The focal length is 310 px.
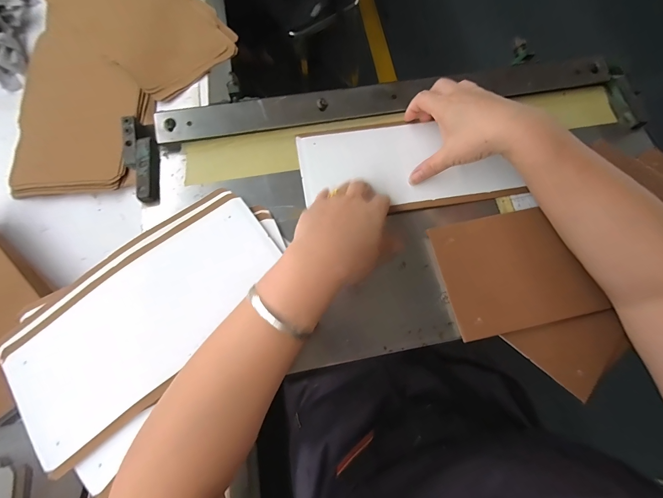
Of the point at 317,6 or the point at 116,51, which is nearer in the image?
the point at 116,51

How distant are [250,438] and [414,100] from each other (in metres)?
0.368

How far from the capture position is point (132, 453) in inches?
7.87

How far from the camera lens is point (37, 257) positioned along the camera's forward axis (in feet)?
1.472

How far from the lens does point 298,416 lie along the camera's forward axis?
0.463 metres

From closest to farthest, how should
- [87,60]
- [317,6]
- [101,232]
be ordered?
[101,232] → [87,60] → [317,6]

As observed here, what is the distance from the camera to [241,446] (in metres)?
0.213

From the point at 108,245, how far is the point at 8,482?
28.4 centimetres

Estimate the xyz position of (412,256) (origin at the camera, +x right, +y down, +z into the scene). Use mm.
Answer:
(90, 8, 339)

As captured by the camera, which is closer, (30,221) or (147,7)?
(30,221)

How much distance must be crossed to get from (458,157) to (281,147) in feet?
0.669

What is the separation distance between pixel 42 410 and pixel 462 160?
48.2cm

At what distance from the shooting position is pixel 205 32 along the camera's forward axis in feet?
1.855

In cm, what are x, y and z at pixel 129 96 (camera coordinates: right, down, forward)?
(-33.9, -25.6, 51.3)

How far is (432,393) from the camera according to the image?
1.381 ft

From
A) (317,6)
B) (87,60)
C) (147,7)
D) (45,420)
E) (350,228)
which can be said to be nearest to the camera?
(350,228)

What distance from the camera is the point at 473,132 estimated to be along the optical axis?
29.2 cm

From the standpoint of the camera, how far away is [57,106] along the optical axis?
48.2 cm

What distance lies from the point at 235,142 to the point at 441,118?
0.787 feet

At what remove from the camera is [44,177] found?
478mm

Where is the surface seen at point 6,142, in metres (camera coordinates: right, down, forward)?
(-0.531, -0.174, 0.499)

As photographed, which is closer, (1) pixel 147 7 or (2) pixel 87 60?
(2) pixel 87 60

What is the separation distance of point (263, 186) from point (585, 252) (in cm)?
33.0
